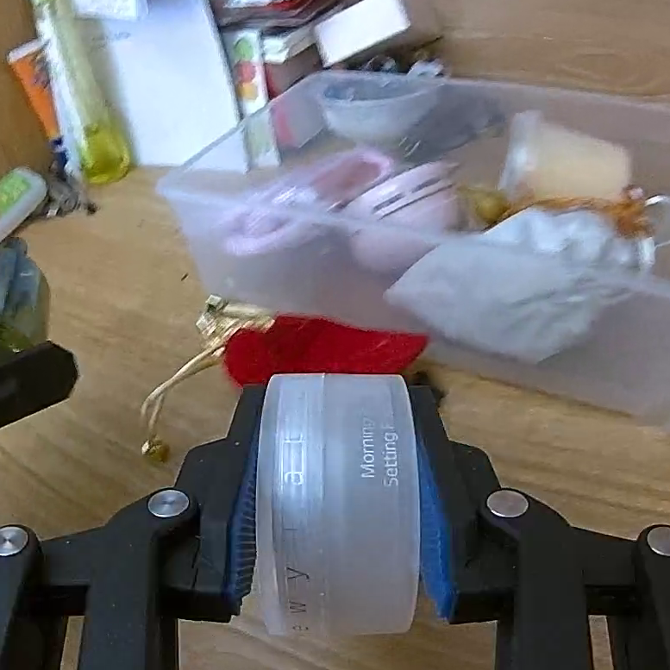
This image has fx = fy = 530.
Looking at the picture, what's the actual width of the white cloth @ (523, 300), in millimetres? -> 56 millimetres
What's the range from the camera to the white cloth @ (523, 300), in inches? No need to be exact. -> 7 inches
